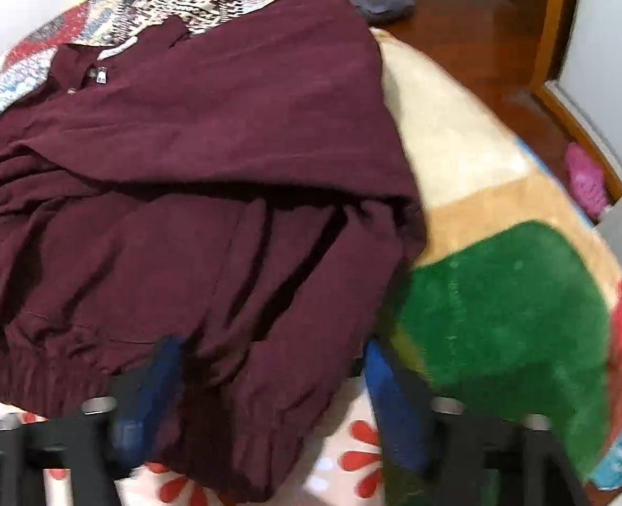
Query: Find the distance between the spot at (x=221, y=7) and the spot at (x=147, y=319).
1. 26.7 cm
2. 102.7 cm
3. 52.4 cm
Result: 3. 52.4 cm
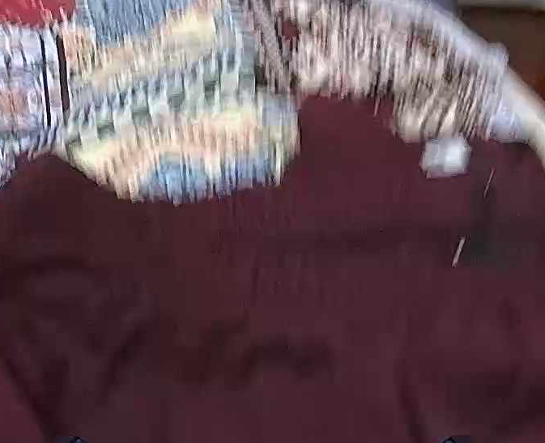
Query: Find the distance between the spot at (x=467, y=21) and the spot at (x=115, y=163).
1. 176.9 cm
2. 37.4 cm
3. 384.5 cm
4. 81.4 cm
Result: 1. 176.9 cm
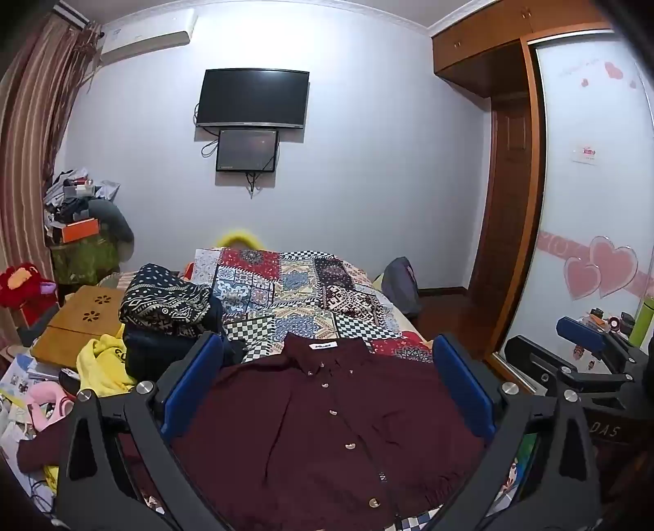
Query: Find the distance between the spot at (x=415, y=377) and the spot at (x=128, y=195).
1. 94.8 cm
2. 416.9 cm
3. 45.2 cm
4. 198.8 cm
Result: 4. 198.8 cm
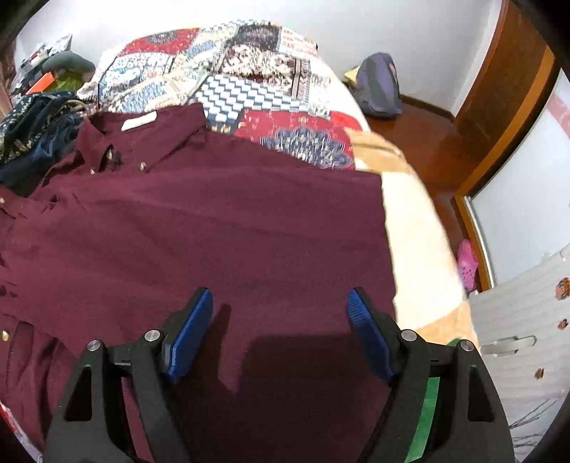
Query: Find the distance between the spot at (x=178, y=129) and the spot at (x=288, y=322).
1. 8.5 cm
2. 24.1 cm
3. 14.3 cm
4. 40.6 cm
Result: 2. 24.1 cm
